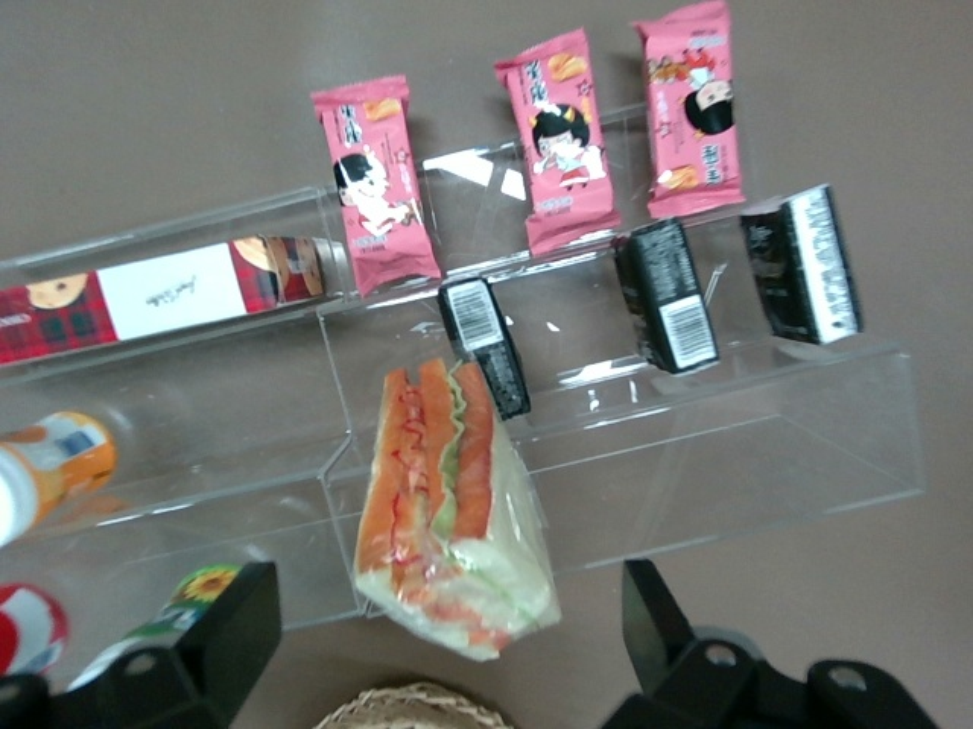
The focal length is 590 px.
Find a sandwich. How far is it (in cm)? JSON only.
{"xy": [443, 509], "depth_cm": 19.3}
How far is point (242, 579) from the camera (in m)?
0.13
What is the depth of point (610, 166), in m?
0.41
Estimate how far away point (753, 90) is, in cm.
40.3
